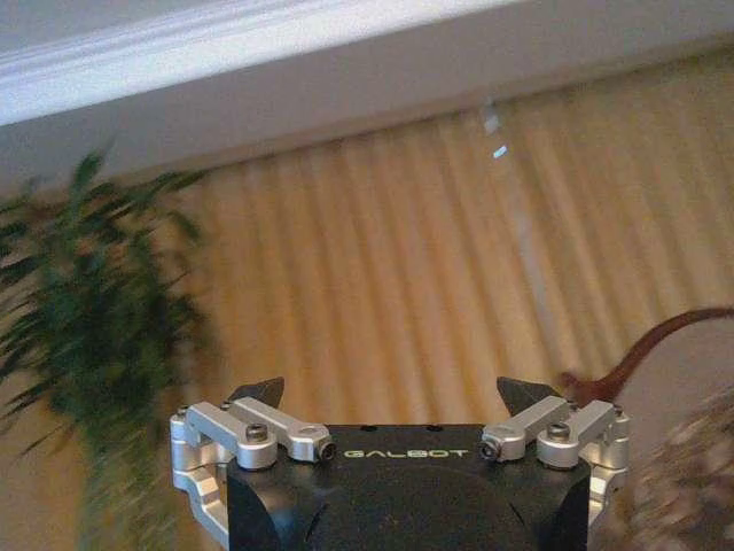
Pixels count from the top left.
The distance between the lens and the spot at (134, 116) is 1.76m.
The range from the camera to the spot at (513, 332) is 2.14m.
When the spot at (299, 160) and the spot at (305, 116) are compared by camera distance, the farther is the spot at (299, 160).
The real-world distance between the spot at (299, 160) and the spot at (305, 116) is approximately 0.38m.
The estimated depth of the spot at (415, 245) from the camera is 2.26m.
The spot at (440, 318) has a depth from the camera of 2.18m.
